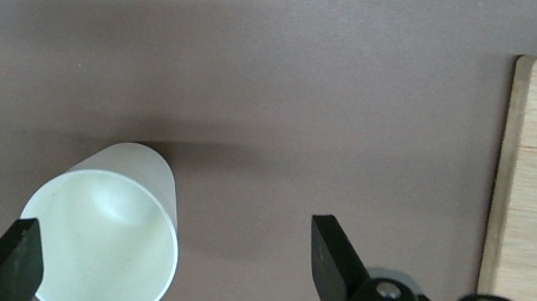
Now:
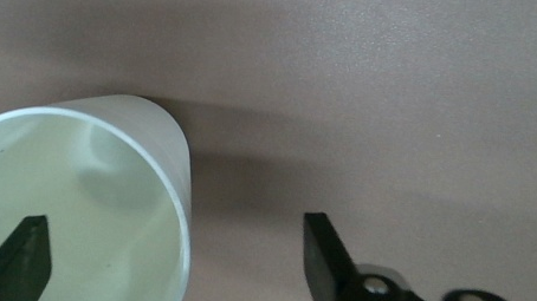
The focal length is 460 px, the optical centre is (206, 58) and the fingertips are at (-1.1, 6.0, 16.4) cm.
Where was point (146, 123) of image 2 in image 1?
[143, 164]
